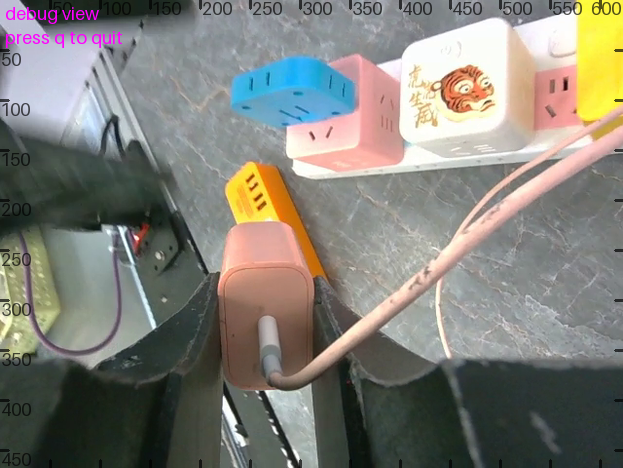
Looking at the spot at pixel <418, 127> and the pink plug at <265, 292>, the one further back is the spot at pixel <418, 127>.
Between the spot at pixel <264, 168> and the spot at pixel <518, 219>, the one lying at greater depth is the spot at pixel <264, 168>.
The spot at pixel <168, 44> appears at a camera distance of 548 mm.
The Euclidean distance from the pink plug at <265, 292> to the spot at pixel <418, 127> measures 155 mm.
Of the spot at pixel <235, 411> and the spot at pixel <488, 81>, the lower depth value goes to the spot at pixel <488, 81>.
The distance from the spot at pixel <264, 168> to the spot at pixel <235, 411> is 254 mm.
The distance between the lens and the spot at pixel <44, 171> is 124 mm.
